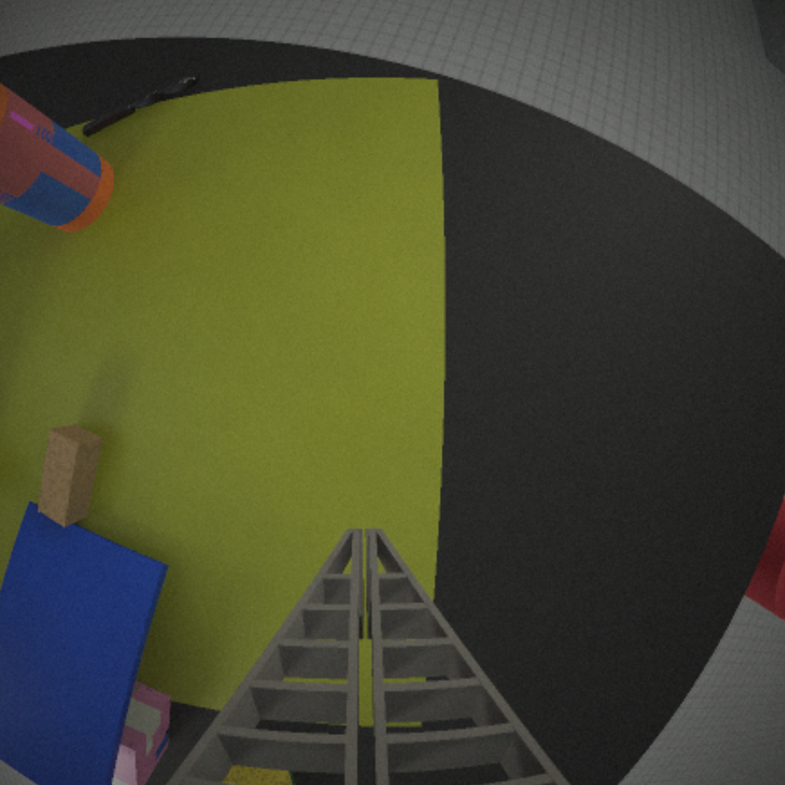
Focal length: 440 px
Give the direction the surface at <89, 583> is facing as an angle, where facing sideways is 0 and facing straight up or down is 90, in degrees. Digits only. 61
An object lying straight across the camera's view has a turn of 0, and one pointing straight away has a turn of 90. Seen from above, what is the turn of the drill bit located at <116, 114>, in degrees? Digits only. 14
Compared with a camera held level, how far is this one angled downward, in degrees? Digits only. 88
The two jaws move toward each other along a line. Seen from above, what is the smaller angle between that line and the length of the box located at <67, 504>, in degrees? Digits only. 69
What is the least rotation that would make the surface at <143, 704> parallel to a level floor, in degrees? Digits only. 90
